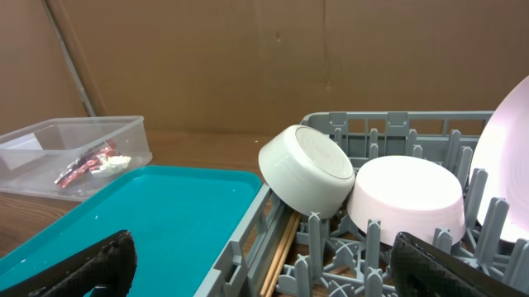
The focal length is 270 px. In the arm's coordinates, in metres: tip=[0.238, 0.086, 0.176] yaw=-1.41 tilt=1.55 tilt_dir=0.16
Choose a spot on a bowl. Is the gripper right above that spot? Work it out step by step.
Bowl: at (306, 166)
Where the gripper would land: below the picture
Offset right in the picture ≈ 0.035 m
Offset up in the picture ≈ 0.162 m
Picture right, in the arm's axes = (cos(yaw), sin(yaw)) = (cos(-1.41), sin(-1.41)) = (0.160, -0.987)
Picture up, in the arm's axes = (-sin(yaw), cos(yaw)) = (0.987, 0.160)
Move = offset right · picture right + offset up · picture up = 0.035 · (0.160, -0.987) + 0.162 · (0.987, 0.160) = (0.165, -0.009) m
Target = tip + move = (0.238, 0.086) + (0.165, -0.009) = (0.403, 0.077) m
Distance to move = √(0.165² + (-0.009)²) = 0.165 m
Lined up (within 0.02 m)? 0.165 ≥ 0.02, so no
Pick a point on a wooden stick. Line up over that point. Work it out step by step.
Wooden stick: at (279, 250)
Where the gripper would land: below the picture
Offset right in the picture ≈ 0.000 m
Offset up in the picture ≈ 0.143 m
Picture right, in the arm's axes = (cos(yaw), sin(yaw)) = (cos(-1.41), sin(-1.41)) = (0.160, -0.987)
Picture up, in the arm's axes = (-sin(yaw), cos(yaw)) = (0.987, 0.160)
Move = offset right · picture right + offset up · picture up = 0.000 · (0.160, -0.987) + 0.143 · (0.987, 0.160) = (0.141, 0.023) m
Target = tip + move = (0.238, 0.086) + (0.141, 0.023) = (0.379, 0.109) m
Distance to move = √(0.141² + 0.023²) = 0.143 m
Lined up before the move (within 0.02 m)? 0.143 ≥ 0.02, so no
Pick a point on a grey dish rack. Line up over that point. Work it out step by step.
Grey dish rack: at (497, 256)
Where the gripper would land: below the picture
Offset right in the picture ≈ 0.207 m
Offset up in the picture ≈ 0.116 m
Picture right, in the arm's axes = (cos(yaw), sin(yaw)) = (cos(-1.41), sin(-1.41)) = (0.160, -0.987)
Picture up, in the arm's axes = (-sin(yaw), cos(yaw)) = (0.987, 0.160)
Move = offset right · picture right + offset up · picture up = 0.207 · (0.160, -0.987) + 0.116 · (0.987, 0.160) = (0.148, -0.186) m
Target = tip + move = (0.238, 0.086) + (0.148, -0.186) = (0.386, -0.100) m
Distance to move = √(0.148² + (-0.186)²) = 0.238 m
Lined up before the move (within 0.02 m)? 0.238 ≥ 0.02, so no
